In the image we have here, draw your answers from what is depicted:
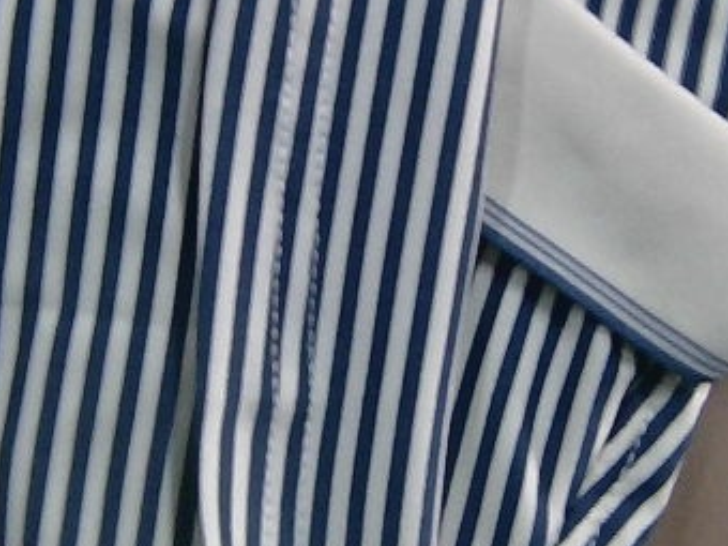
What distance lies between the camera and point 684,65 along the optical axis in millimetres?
175

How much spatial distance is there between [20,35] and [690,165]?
0.376 ft

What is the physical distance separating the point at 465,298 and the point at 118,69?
0.230 ft

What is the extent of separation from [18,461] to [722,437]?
125 mm

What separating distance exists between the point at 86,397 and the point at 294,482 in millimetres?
38

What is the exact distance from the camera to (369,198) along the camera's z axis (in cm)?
16.3

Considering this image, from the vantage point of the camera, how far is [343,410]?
16.5 centimetres

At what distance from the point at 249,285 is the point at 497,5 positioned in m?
0.062

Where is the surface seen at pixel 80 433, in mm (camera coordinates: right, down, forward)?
(-48, 27, 165)

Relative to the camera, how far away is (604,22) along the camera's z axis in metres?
0.175

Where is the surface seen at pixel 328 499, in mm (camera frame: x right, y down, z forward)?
(-6, 38, 166)

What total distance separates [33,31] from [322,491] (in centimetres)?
9.1

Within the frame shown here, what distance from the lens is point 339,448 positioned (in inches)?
6.50

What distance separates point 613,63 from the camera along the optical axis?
168mm

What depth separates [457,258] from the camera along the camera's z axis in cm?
16.5

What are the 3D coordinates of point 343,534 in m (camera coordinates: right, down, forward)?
(-0.003, 0.044, 0.166)

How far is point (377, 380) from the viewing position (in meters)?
0.165

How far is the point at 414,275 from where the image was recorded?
6.46 inches
